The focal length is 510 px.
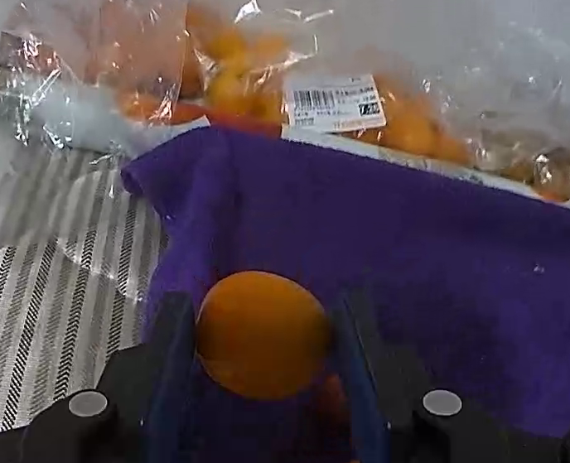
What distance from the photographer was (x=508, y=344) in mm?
229

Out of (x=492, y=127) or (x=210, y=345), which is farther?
(x=492, y=127)

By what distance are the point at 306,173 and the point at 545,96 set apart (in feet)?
0.70

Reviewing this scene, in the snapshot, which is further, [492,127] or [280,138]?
[492,127]

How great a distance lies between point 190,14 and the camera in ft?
0.86

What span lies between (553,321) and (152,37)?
25.8 centimetres

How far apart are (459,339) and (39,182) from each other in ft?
0.67

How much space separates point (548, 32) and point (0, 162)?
0.36 m

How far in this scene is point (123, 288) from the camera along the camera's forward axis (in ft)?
0.64

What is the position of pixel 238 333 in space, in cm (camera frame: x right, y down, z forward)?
(-1.1, 2.5, 12.0)

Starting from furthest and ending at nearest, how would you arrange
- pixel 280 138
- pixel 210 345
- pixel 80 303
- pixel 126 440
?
pixel 280 138, pixel 80 303, pixel 210 345, pixel 126 440

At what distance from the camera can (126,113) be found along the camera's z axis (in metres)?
0.22

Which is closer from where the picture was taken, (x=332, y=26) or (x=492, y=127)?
(x=332, y=26)

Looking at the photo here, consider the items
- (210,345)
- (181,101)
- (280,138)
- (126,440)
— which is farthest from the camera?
(181,101)

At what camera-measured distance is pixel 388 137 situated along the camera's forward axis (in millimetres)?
289

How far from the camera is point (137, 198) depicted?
227mm

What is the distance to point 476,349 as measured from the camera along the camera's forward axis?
221mm

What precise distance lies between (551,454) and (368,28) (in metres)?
0.28

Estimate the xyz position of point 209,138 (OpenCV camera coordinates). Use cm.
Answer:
(-3.2, -3.9, 21.2)

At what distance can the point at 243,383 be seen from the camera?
124 mm

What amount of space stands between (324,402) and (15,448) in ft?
0.38

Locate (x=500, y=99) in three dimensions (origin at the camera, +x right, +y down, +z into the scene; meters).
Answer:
(0.148, -0.086, 0.317)

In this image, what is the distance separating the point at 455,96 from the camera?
309 mm
